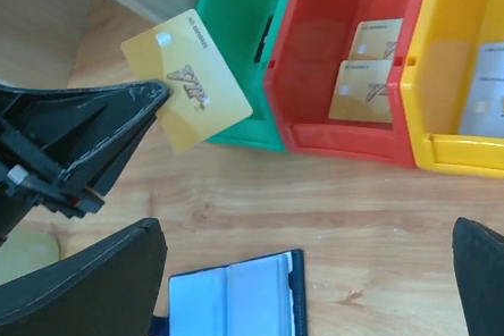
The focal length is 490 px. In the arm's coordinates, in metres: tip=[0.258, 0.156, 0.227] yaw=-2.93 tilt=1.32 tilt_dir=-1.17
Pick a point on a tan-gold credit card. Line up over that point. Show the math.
Tan-gold credit card: pixel (173, 55)
Spot straight below the gripper: (493, 306)
Offset right in the image ≈ -0.132 m
Offset up in the image ≈ 0.149 m
Image right, in the arm's axes = (cos(yaw), sin(yaw)) = (cos(-2.93), sin(-2.93)) = (-0.978, -0.210)
Image up, in the arm's axes = (-sin(yaw), cos(yaw)) = (0.210, -0.978)
Move = offset right × image right + offset up × image up = -0.132 × (-0.978, -0.210) + 0.149 × (0.210, -0.978) = (0.160, -0.118) m
Target = tip + move = (0.258, 0.156) + (0.160, -0.118) = (0.418, 0.038) m
Length of the move = √(0.160² + (-0.118)²) = 0.199 m
Lined up to begin with (within 0.02 m)? 0.199 ≥ 0.02, so no
